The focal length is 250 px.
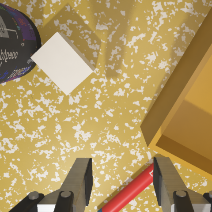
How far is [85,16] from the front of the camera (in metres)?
0.223

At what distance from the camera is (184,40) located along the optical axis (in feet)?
0.740

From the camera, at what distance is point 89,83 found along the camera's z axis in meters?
0.236

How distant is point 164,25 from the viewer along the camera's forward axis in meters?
0.223

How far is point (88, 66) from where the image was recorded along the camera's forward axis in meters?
0.204

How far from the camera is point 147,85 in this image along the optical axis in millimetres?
236

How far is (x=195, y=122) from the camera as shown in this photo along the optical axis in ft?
0.786

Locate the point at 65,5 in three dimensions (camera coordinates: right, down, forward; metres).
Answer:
(-0.036, -0.088, 0.221)

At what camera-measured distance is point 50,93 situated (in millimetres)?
239

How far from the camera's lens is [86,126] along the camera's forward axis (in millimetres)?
246

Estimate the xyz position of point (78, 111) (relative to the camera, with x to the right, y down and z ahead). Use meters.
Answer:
(-0.026, 0.005, 0.243)

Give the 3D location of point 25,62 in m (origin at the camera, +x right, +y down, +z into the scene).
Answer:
(-0.062, -0.034, 0.197)
